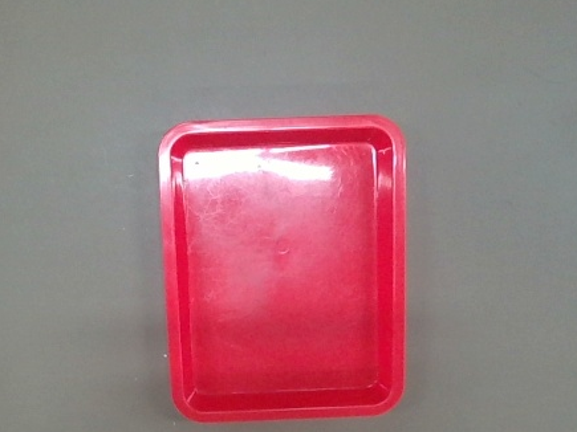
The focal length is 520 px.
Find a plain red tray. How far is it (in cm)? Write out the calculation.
Location: (281, 208)
Opposite edges: (280, 120), (292, 418)
Size in pixels = sqrt((292 - 280)^2 + (418 - 120)^2) = 298 px
Actual size: about 33.0 cm
Depth = focal length * actual size / size in pixels = 520 * 33.0 / 298 = 57.6 cm
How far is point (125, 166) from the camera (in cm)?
57.7
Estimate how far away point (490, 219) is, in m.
0.585
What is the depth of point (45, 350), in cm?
60.5
